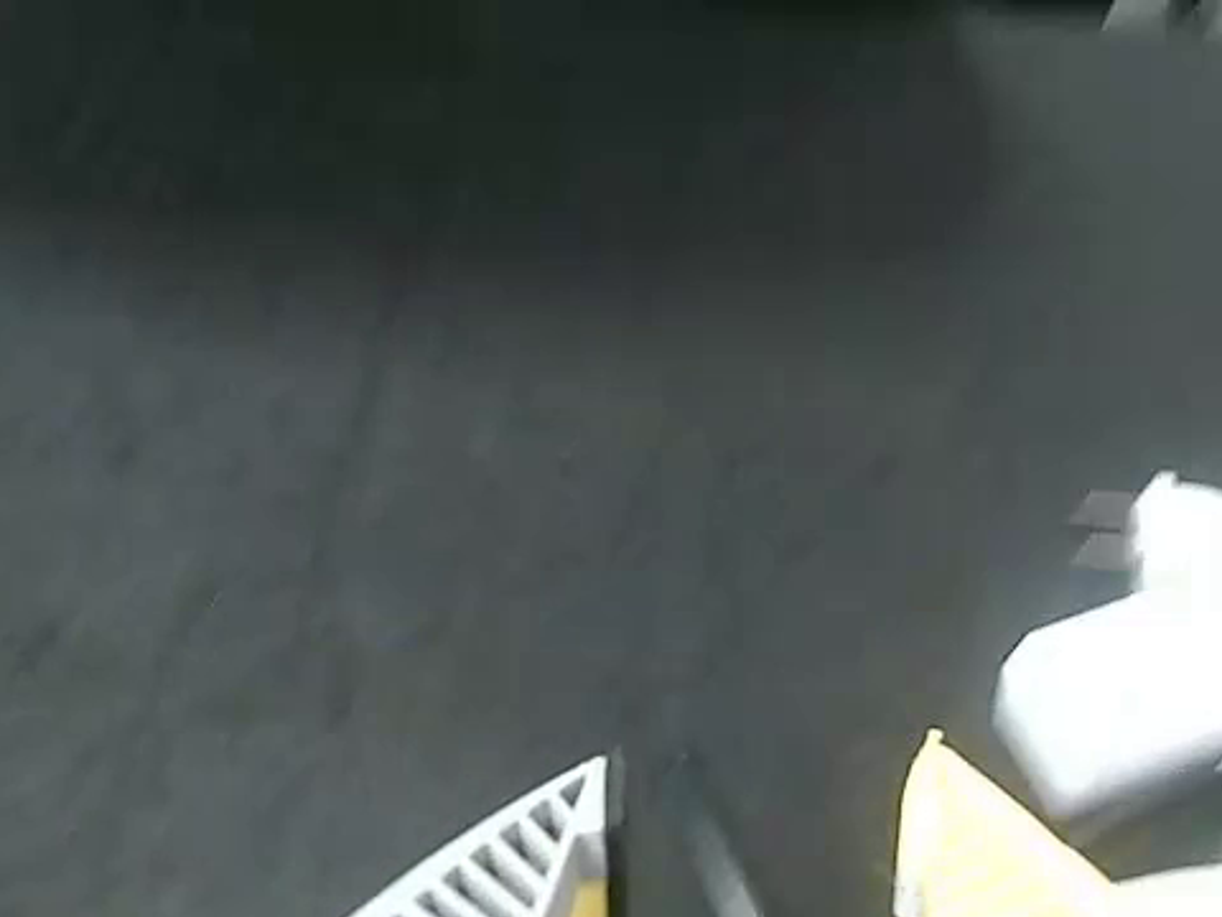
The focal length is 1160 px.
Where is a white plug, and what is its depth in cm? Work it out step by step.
Position in the image: (1129, 694)
Edge pixels: (1128, 596), (1189, 769)
Apparent span = √((1189 - 1128)² + (769 - 596)²) = 183 px
Real span ≈ 3.6 cm
Depth = focal length · real span / apparent span = 1160 · 3.6 / 183 = 22.8 cm
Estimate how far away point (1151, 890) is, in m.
0.206
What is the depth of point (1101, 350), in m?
0.305
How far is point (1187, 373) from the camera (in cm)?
30.2
